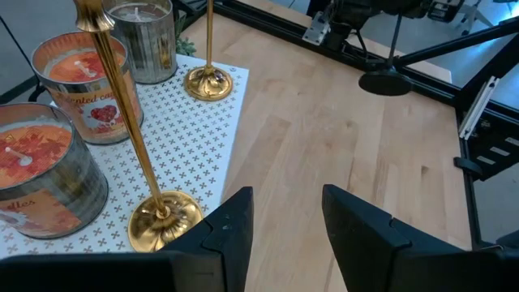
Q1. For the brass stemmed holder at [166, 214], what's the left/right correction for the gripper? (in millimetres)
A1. Left 94 mm

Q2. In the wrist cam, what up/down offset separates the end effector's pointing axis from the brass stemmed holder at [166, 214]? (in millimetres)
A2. Down 77 mm

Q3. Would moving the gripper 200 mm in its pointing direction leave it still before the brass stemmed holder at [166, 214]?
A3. No

